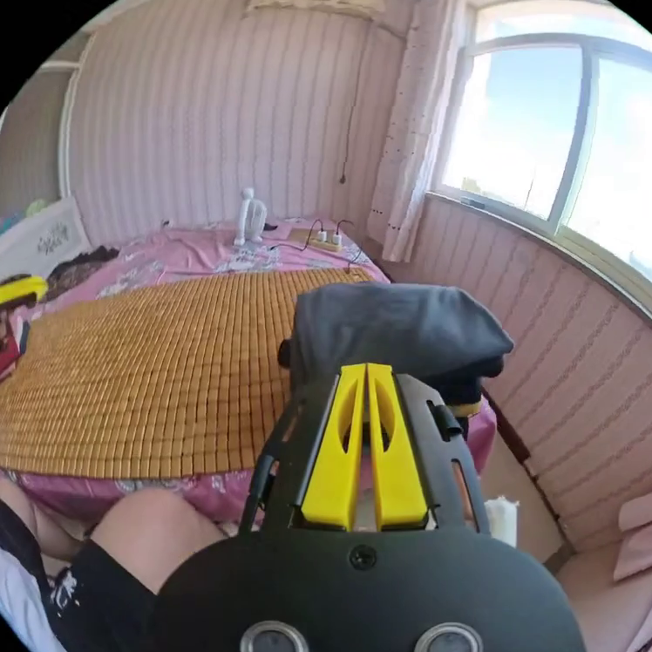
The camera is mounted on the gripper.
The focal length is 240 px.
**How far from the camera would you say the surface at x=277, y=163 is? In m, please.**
1.875 metres

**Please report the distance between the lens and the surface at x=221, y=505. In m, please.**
0.411 metres

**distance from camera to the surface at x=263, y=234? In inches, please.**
64.1 inches

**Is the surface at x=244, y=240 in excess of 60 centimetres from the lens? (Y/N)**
Y

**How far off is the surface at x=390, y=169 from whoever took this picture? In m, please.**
1.807 metres

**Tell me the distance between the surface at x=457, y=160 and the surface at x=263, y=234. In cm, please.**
146.4 centimetres

